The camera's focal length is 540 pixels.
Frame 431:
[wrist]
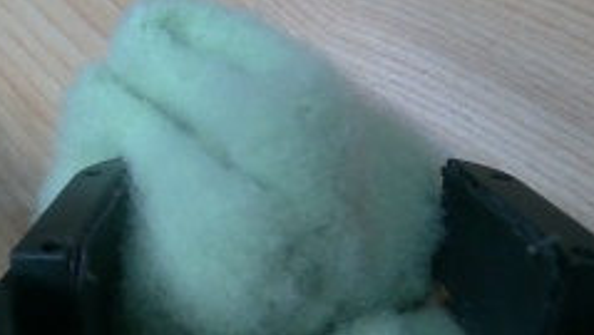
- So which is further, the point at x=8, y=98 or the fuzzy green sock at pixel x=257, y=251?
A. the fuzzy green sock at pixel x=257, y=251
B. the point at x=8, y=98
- B
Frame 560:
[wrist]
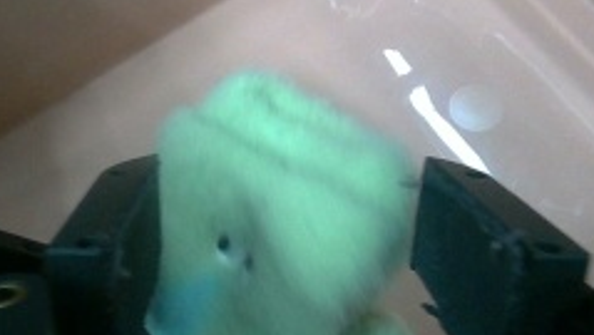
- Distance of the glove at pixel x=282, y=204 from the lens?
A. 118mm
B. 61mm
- A
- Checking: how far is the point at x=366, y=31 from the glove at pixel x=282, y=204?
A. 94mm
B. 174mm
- A
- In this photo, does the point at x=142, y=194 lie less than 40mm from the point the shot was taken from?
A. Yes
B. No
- B
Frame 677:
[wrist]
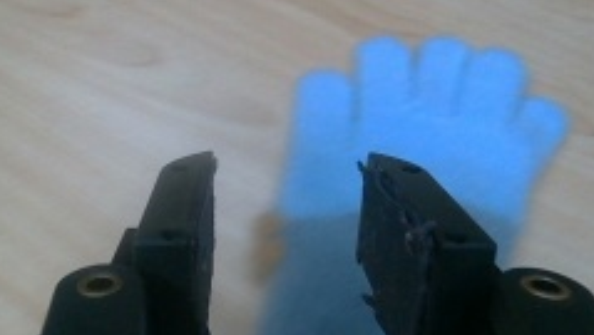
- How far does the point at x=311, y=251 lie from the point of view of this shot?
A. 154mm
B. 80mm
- A
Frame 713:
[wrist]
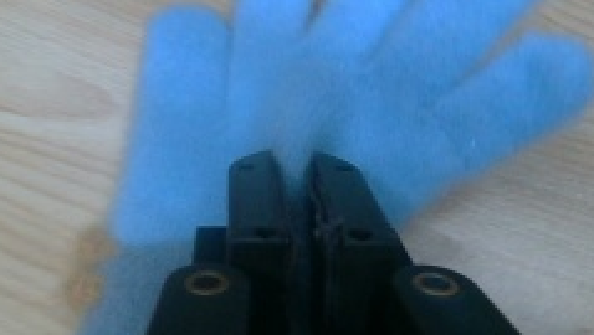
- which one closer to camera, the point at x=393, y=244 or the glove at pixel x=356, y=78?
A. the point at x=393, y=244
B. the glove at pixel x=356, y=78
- A
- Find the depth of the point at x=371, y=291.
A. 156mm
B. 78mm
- B
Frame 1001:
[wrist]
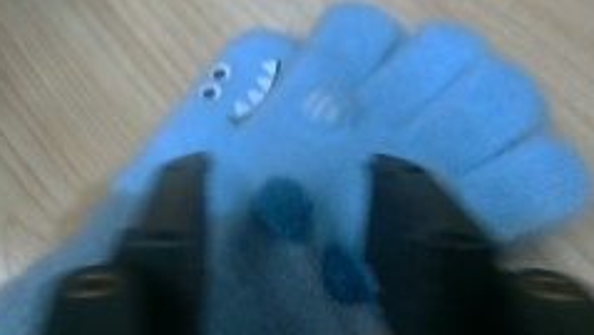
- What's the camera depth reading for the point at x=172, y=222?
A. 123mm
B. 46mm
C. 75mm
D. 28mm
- C
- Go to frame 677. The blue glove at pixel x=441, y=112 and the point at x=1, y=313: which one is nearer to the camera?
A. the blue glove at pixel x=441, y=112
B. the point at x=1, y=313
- B
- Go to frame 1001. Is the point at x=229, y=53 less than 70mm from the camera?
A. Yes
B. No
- B
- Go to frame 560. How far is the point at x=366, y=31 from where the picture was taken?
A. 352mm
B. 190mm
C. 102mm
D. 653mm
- B
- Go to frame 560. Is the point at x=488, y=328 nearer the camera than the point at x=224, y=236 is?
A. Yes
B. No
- A
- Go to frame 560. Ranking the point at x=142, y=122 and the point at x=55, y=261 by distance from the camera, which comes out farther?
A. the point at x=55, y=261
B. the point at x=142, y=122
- B
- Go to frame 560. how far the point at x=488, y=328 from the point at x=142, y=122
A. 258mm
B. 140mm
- B
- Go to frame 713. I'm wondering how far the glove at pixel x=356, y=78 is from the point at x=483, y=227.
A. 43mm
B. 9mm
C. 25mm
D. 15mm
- A
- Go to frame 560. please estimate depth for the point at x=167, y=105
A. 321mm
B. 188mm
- B
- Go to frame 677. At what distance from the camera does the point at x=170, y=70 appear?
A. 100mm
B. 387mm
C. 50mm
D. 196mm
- D
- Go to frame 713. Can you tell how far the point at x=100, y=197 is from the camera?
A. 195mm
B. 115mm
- B
